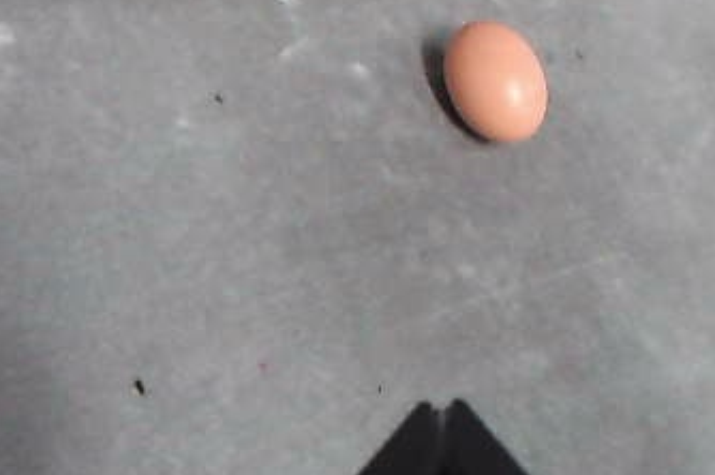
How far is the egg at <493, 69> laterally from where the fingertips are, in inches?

0.8 inches right

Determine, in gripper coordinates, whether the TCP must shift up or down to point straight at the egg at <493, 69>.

down

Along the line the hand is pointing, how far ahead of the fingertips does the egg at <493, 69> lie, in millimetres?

around 325 millimetres

